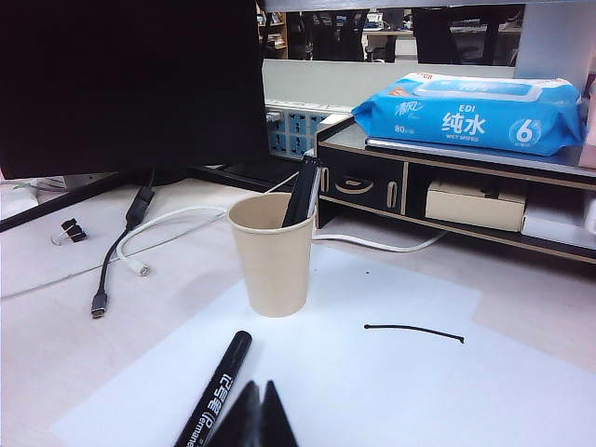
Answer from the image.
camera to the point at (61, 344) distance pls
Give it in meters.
0.355 m
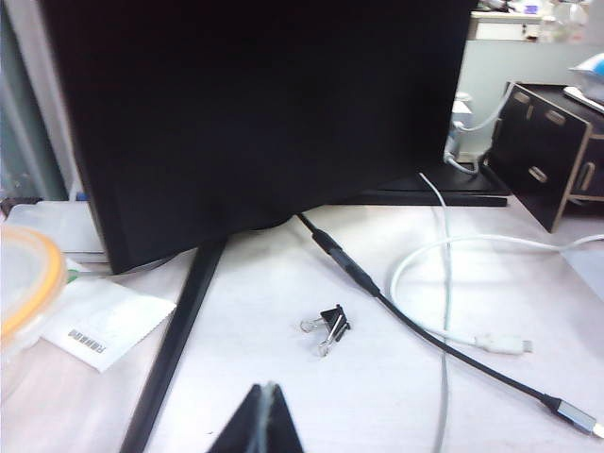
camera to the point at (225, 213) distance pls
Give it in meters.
0.344 m
